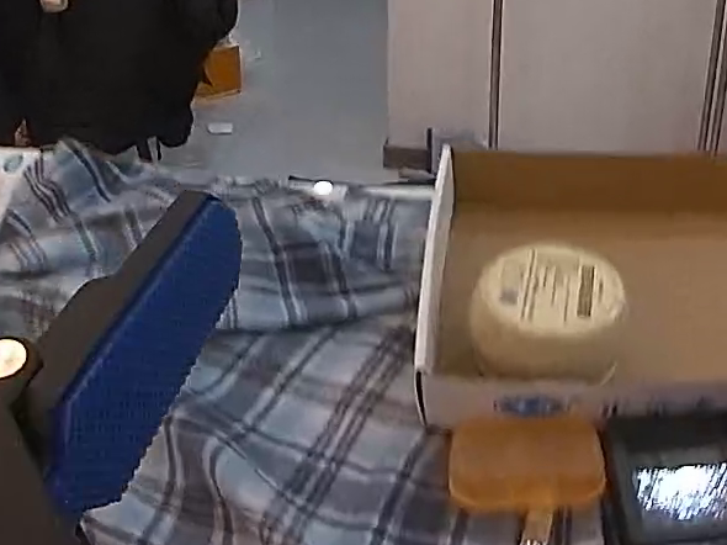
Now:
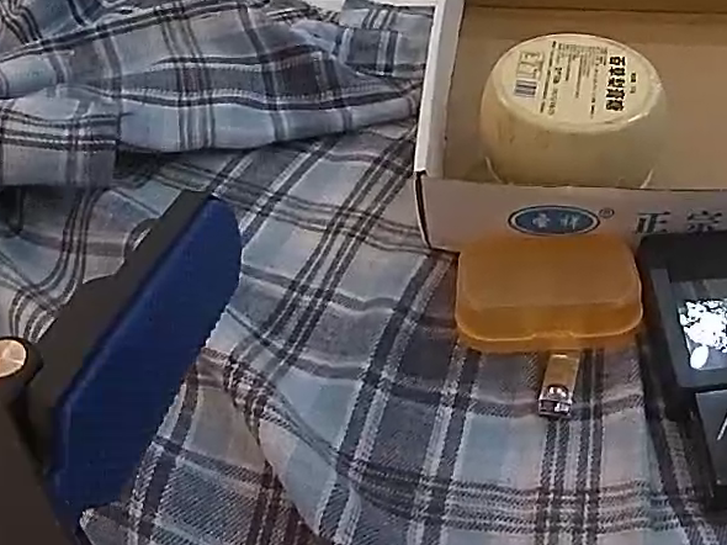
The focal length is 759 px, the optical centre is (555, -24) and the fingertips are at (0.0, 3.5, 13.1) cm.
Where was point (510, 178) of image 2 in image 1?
[495, 371]
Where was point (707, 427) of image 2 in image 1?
out of view
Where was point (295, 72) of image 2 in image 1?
[304, 263]
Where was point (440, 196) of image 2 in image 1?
[436, 387]
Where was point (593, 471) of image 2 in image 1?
out of view
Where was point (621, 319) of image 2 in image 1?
[587, 487]
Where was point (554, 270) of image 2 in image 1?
[532, 446]
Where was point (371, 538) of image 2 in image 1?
out of view
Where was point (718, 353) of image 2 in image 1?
[668, 515]
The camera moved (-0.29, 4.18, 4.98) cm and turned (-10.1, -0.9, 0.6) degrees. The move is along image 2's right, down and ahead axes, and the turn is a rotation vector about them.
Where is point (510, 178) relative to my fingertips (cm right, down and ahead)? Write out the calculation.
Match in image 1: (495, 371)
Lens distortion: too large to triangulate
Depth ≈ 27.0 cm
Right of the camera = (x − centre x) × depth / focal length = (510 − 555) × 27.0 / 759 = -1.6 cm
Down from the camera = (y − centre y) × depth / focal length = (178 − (-24)) × 27.0 / 759 = 7.2 cm
Offset = (right, down, depth) − fingertips = (-1.6, 7.2, 27.0) − (0.0, 3.5, 13.1) = (-1.6, 3.7, 13.9) cm
If I closed now, would that point be between the fingertips? no
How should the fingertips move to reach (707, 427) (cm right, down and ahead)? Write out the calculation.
Match in image 1: out of view, so can't triangulate
Depth ≈ 18.4 cm
Right of the camera ≈ 4.3 cm
Down from the camera ≈ 12.7 cm
Offset = (right, down, depth) − fingertips = (4.3, 12.7, 18.4) − (0.0, 3.5, 13.1) = (4.3, 9.2, 5.3) cm
If I closed now, would that point be between the fingertips? no
